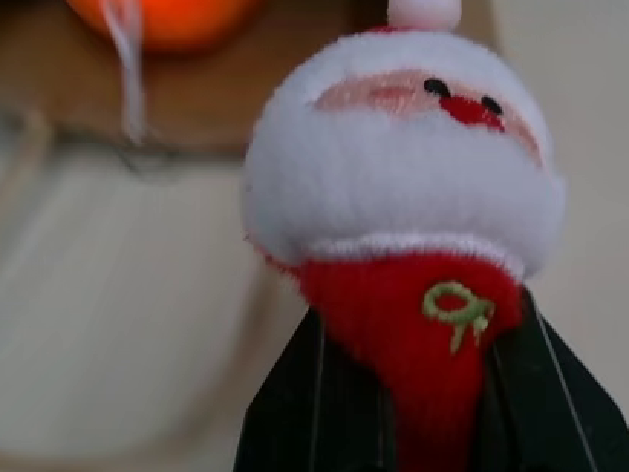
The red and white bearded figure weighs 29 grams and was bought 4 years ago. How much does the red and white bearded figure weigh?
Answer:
It weighs 29 grams.
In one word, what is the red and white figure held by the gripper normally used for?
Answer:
Decoration
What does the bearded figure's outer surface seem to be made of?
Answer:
It seems to be made of soft, fuzzy plush fabric.
Which sits in front relative to the camera, pixel (300, 155) or pixel (172, 2)?
Answer:
Pixel (300, 155), by the look of it.
How far from the camera would you say pixel (348, 57) is? In mm, please.
Answer:
Around 87 millimetres.
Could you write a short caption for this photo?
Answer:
A dark gripper holds a soft Christmas figure above a pale surface, with a blurry orange object behind.
Distance of the Santa plush @ (406, 201) from the lens? In mm, please.
Answer:
67 millimetres or so.
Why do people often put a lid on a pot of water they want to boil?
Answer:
To trap heat and boil faster
How far is pixel (331, 187) from me, looking through this camera? In mm, please.
Answer:
About 70 millimetres from the camera.
